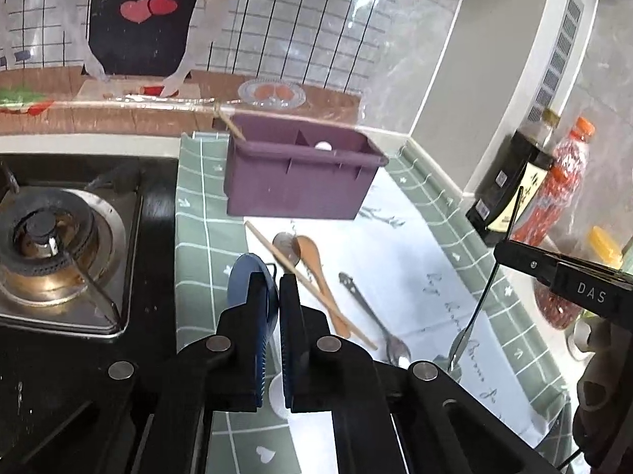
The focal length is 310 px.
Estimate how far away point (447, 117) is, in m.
0.517
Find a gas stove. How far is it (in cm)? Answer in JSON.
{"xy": [45, 256], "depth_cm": 24.3}
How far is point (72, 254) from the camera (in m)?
0.245
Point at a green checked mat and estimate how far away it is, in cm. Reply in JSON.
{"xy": [208, 261], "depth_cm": 31.8}
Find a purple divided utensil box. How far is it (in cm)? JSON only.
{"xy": [299, 175], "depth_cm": 36.7}
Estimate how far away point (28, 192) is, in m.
0.315
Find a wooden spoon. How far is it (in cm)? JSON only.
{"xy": [318, 266], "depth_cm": 35.2}
